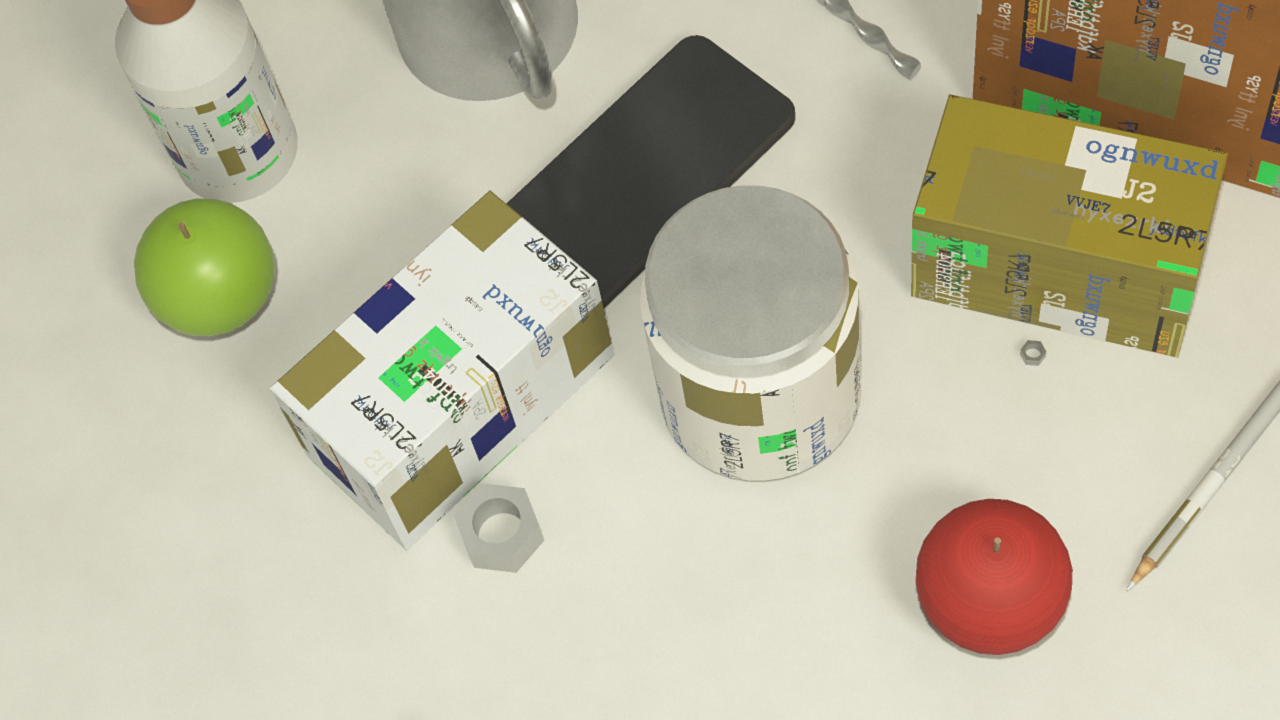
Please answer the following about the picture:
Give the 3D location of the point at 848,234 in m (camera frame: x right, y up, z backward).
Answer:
(0.093, 0.056, -1.043)

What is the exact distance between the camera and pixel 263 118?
41.11 inches

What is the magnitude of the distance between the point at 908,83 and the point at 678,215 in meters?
0.20

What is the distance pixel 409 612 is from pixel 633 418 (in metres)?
0.13

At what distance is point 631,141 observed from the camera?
3.497 feet

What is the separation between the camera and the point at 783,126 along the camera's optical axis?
1.06m

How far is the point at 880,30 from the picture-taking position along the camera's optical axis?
3.542 feet

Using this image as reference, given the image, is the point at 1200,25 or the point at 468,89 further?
the point at 468,89

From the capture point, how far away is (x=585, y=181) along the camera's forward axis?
105.9cm

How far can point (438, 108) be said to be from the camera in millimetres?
1094

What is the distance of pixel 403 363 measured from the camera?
0.95m

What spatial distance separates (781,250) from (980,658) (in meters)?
0.19

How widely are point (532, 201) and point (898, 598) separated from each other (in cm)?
24.9

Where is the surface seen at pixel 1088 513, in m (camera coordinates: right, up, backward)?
(0.187, -0.064, -0.973)

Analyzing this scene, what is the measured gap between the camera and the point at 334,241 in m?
1.07

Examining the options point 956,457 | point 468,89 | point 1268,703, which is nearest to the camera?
point 1268,703
